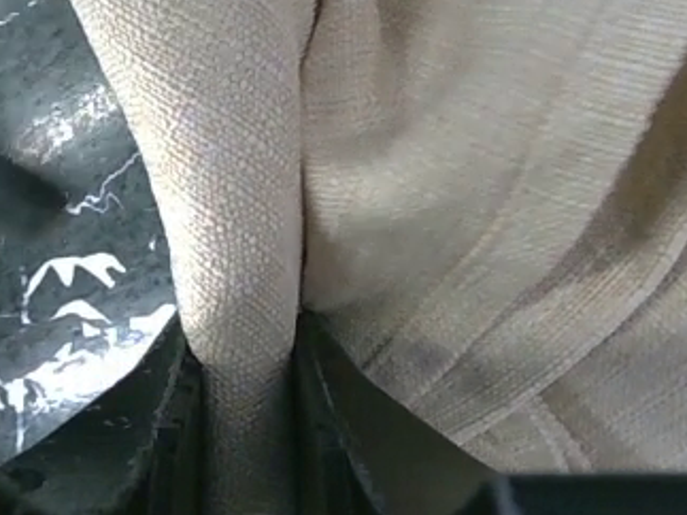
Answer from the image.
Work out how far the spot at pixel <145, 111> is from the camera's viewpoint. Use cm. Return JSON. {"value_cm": 10.6}
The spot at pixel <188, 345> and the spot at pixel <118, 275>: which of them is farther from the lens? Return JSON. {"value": "spot at pixel <118, 275>"}
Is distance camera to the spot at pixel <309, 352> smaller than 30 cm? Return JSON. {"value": true}
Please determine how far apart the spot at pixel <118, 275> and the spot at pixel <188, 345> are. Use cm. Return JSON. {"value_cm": 6.6}
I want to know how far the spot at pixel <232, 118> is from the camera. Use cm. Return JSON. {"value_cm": 10.6}
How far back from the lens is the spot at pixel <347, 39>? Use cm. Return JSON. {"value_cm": 12.0}
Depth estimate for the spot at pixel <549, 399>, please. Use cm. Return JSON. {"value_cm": 13.3}
